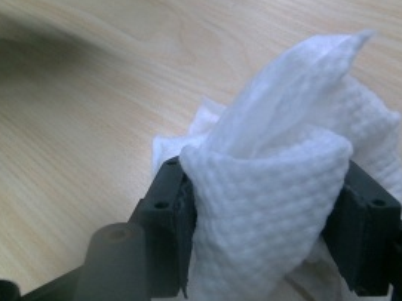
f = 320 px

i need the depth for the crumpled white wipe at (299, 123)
About 8.3cm
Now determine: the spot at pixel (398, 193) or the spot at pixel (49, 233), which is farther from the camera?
The spot at pixel (49, 233)
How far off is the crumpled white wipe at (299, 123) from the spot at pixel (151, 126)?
About 7.3cm
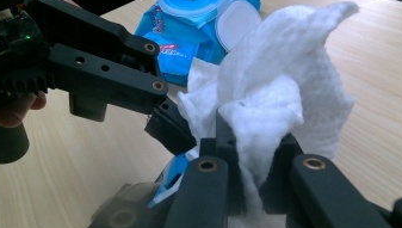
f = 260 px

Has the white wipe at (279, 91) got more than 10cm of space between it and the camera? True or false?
False
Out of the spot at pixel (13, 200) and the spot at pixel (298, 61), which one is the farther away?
The spot at pixel (13, 200)
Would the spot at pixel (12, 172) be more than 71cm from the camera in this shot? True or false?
False
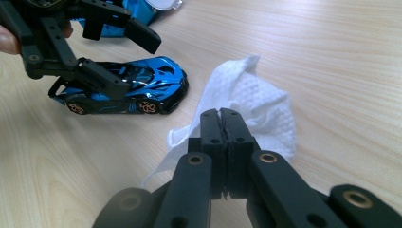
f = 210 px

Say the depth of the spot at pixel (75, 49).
About 36.0cm
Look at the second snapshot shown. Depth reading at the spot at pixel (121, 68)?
About 11.6cm
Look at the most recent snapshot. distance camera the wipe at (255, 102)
About 15.4cm
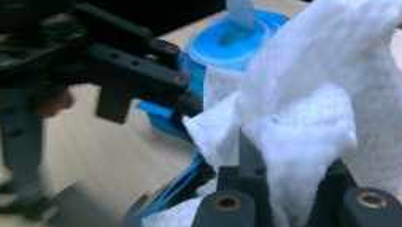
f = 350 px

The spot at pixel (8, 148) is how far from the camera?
About 13.2cm
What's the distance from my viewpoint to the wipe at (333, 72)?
About 7.7cm
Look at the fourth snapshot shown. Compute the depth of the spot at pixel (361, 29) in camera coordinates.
About 7.4cm
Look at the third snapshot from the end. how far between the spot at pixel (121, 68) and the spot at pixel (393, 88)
About 28.0cm
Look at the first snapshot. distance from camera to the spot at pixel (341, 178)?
About 7.5cm
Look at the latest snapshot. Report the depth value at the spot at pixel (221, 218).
About 6.2cm
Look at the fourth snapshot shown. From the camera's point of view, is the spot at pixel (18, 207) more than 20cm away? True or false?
False
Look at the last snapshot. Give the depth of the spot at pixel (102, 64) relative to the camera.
About 17.4cm
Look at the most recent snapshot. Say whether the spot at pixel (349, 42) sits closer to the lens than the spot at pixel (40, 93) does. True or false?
True
